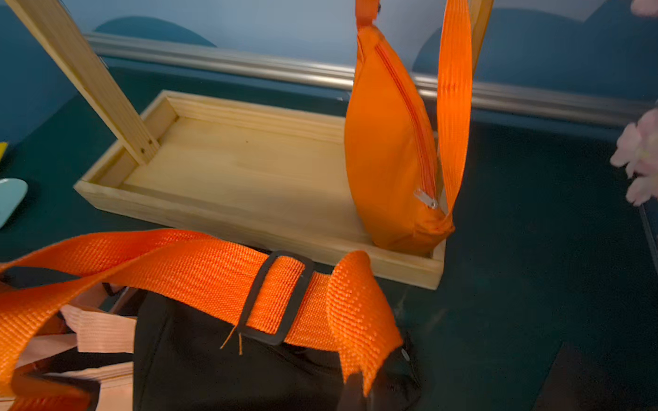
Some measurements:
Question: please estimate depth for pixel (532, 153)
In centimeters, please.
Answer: It's 54.4 cm away.

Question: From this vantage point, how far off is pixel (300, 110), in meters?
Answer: The depth is 0.640 m.

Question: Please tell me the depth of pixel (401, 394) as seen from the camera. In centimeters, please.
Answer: That's 35.9 cm.

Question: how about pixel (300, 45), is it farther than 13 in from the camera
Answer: Yep.

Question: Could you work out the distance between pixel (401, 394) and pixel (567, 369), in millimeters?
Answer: Estimated: 204 mm.

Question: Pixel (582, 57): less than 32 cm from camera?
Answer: Nope.

